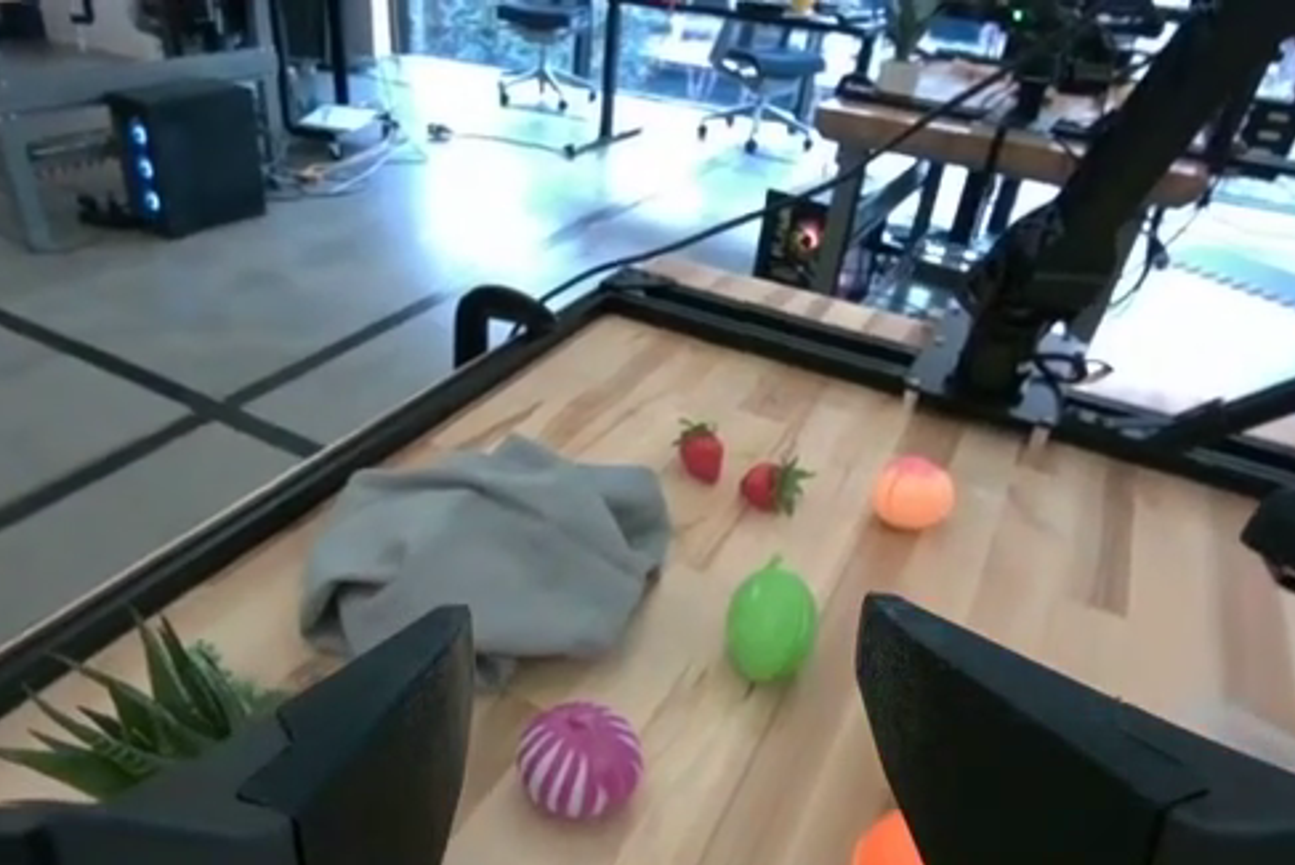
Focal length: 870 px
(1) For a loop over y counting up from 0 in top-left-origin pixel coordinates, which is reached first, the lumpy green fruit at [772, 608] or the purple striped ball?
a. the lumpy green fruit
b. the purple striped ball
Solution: a.
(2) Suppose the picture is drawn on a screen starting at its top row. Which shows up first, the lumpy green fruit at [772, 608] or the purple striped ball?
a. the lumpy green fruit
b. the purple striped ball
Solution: a.
